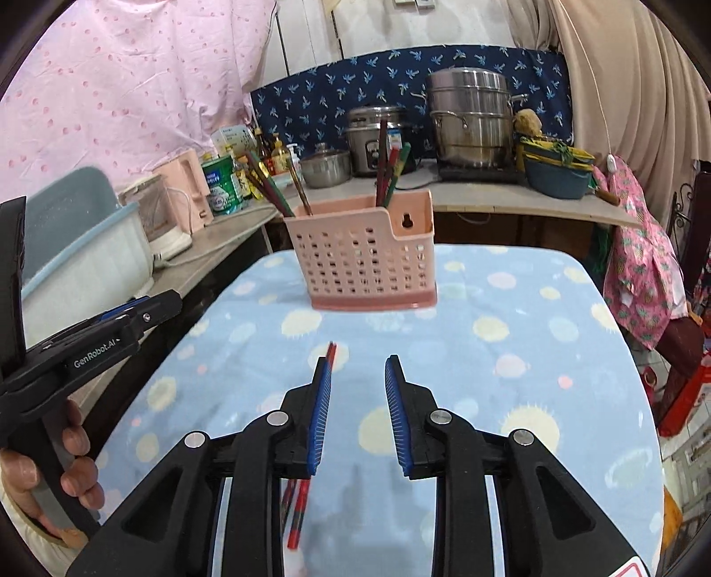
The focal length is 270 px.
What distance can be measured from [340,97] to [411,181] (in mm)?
575

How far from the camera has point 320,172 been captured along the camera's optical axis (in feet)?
2.852

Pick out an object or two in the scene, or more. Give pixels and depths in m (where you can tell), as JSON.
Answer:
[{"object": "rice cooker", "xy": [373, 137]}, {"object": "pink perforated utensil holder", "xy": [367, 262], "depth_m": 0.344}]

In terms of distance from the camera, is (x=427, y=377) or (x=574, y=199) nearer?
(x=427, y=377)

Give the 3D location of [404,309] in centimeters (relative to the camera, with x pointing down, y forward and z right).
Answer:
(1.5, 37.3, 6.4)

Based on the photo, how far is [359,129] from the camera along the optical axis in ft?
2.645

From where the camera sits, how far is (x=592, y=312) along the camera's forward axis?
28.5 centimetres

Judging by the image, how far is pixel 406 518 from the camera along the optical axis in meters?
0.165

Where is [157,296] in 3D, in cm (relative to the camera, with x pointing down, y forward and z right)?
(-0.1, 15.1, -13.5)

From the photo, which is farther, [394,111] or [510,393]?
[394,111]

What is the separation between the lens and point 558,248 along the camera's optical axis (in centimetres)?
67.4

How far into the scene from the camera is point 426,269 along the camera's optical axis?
341 mm

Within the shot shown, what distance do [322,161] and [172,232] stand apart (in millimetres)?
532

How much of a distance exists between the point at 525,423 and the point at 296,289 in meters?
0.392

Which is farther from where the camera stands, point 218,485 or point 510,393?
point 510,393

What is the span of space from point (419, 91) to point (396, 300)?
1.000 metres

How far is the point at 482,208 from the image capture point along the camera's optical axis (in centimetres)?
57.8

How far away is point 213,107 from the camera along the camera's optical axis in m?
0.832
